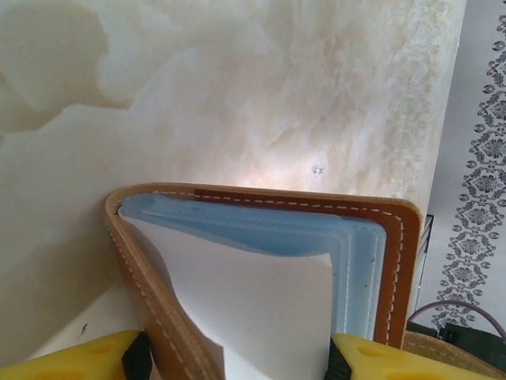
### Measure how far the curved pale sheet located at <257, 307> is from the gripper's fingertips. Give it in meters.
0.017 meters

